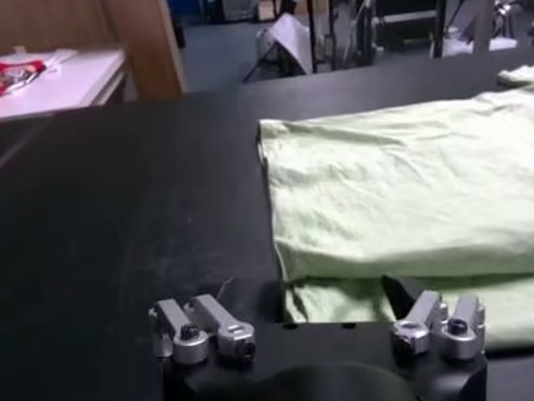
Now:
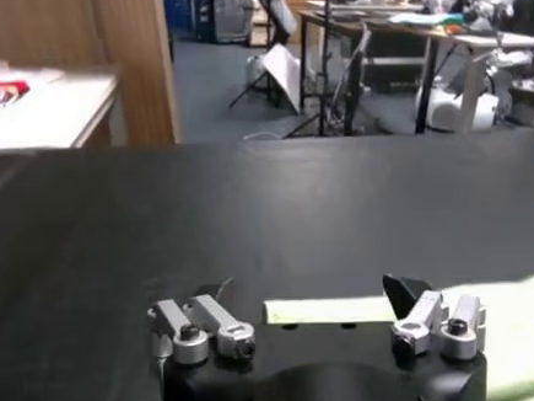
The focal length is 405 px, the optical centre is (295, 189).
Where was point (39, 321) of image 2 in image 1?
[66, 226]
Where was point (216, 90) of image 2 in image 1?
[229, 68]
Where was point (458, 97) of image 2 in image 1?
[470, 42]
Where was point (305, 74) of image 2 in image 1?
[315, 41]
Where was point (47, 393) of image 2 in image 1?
[75, 269]
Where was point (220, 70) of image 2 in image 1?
[231, 48]
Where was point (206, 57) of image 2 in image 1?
[217, 37]
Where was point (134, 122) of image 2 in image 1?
[147, 95]
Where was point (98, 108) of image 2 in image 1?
[111, 78]
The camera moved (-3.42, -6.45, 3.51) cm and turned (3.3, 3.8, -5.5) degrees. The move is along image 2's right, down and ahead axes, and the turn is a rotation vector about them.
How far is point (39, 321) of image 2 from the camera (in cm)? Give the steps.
In image 1: (66, 226)
Lens distortion: small
Without the rotation = (66, 226) rotated by (-3.3, -3.8, 5.5) degrees = (24, 227)
Parallax in y = 227 - 321 = -94 px
Pixels from centre = 227 - 189 = 38 px
Depth = (focal length · move down - pixels from centre · move ahead) / parallax = (405 · (-6.45) - 38 · 3.51) / (-94) = (-2612.25 - 133.38) / (-94) = -2745.63 / (-94) = 29.2 cm
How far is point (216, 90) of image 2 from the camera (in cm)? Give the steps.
In image 1: (229, 68)
Lens distortion: small
Without the rotation = (229, 68) rotated by (-3.3, -3.8, 5.5) degrees = (213, 85)
Parallax in y = 85 - 90 = -5 px, too small to triangulate
Depth by eye ≈ 385.3 cm
